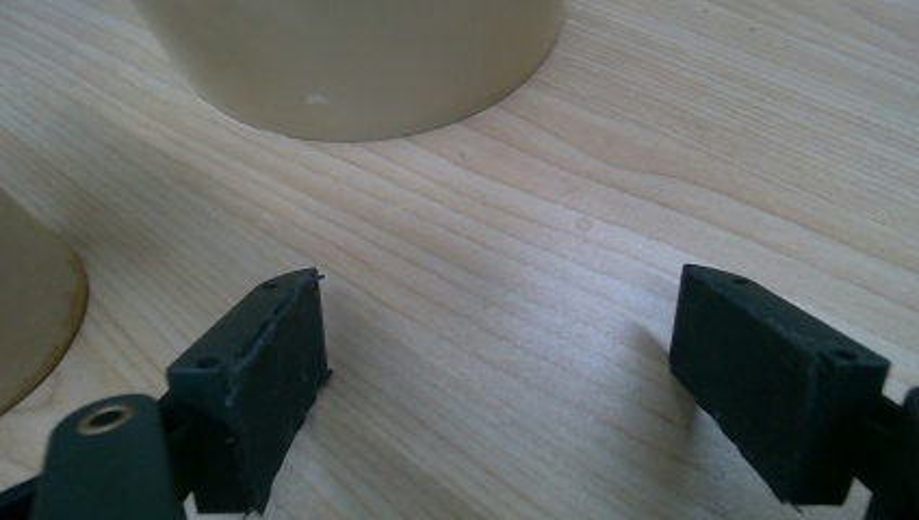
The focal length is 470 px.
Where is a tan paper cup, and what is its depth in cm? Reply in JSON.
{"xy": [319, 70], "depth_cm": 11.2}
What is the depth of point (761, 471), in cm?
6.9
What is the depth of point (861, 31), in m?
0.16
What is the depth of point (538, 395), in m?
0.10
